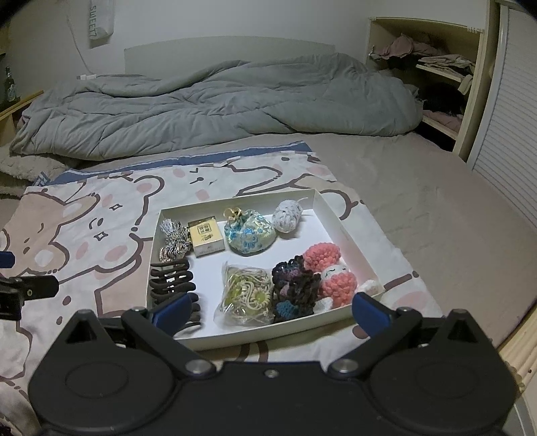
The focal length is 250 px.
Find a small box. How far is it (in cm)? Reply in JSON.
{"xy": [205, 235], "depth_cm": 42.2}
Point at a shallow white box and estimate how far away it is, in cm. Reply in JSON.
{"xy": [319, 224], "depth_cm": 49.4}
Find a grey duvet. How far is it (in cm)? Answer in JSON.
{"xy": [105, 117], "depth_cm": 71.0}
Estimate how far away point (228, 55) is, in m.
1.039
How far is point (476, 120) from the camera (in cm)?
70.5
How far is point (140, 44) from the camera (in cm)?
87.1
